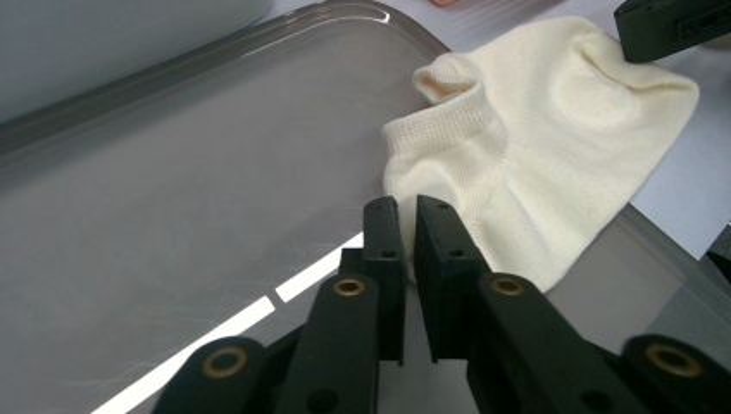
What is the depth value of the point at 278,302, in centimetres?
~10.7 centimetres
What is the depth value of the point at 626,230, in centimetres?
~13.0 centimetres
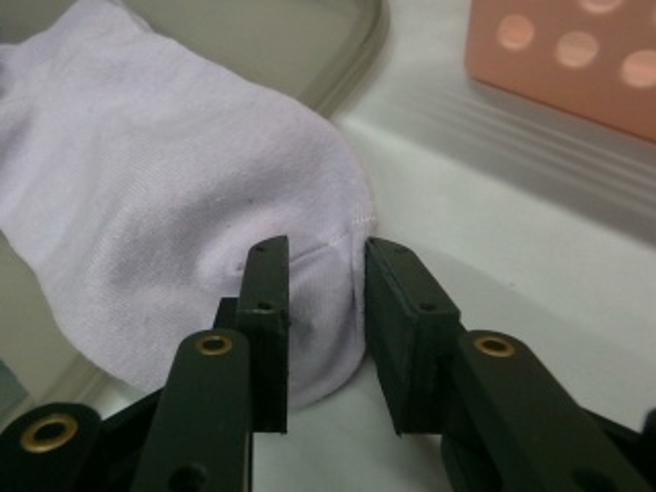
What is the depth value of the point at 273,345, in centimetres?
~7.1 centimetres
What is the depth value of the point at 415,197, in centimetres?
~12.7 centimetres
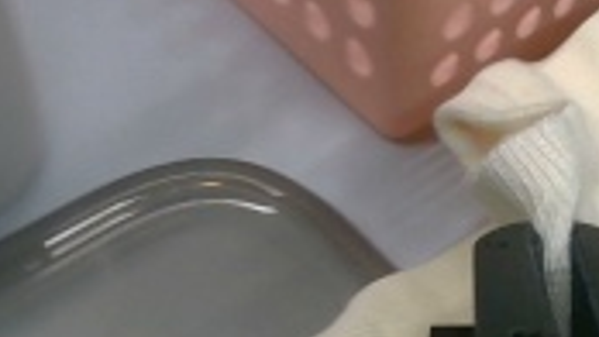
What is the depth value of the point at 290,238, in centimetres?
~17.0 centimetres
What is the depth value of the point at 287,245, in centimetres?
~16.9 centimetres
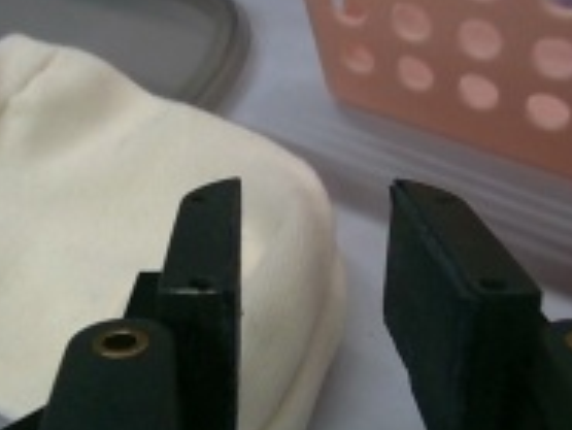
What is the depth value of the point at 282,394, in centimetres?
~11.4 centimetres
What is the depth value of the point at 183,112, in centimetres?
~16.1 centimetres
